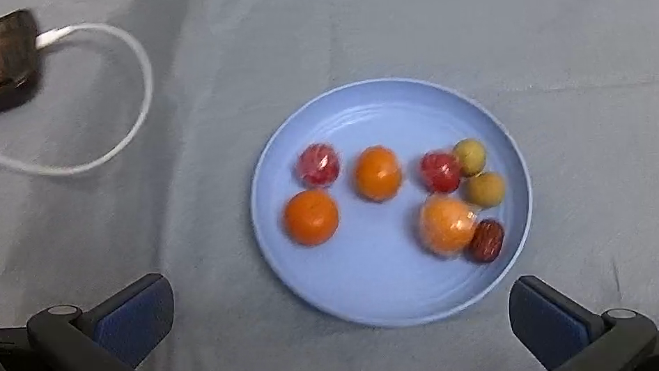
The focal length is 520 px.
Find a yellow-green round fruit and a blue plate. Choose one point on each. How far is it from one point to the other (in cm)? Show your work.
Yellow-green round fruit: pixel (485, 190), depth ≈ 35.8 cm
Blue plate: pixel (373, 275), depth ≈ 35.0 cm
Gap in the image plane ≈ 9.9 cm
Depth gap = 35.8 - 35.0 = 0.8 cm
Straight-line distance = √(gap in the image plane² + depth gap²) = √(9.9² + 0.8²) = 9.9 cm
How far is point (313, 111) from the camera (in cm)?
40.8
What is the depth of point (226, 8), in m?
0.523
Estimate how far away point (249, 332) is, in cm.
33.7
